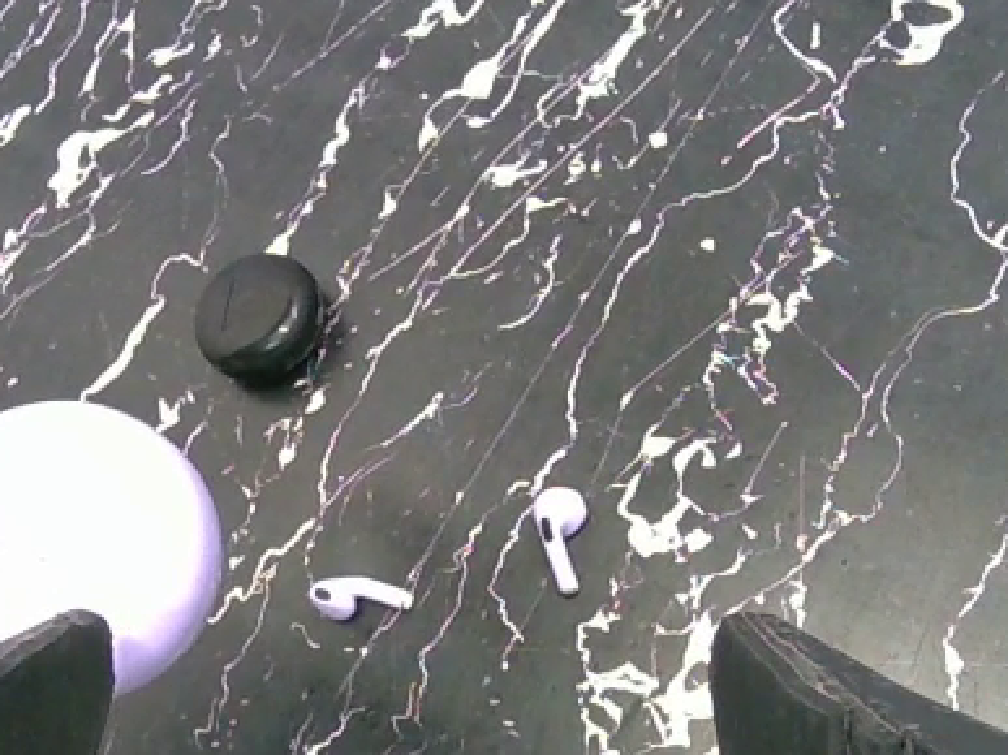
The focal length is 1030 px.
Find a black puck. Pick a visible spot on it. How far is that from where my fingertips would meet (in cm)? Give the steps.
Where the fingertips would meet: at (409, 630), depth ~ 14.9 cm
Black puck: at (261, 313), depth ~ 36.6 cm
Ahead = object depth - fingertip depth = 36.6 - 14.9 = 21.7 cm
Right of the fingertips ~ -6.5 cm
Down from the fingertips ~ -8.9 cm
Distance = sqrt(ahead**2 + right**2 + down**2) = sqrt(21.7**2 + (-6.5)**2 + (-8.9)**2) = 24.3 cm
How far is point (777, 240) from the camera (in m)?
0.34
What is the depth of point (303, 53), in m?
0.43
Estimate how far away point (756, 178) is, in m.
0.35
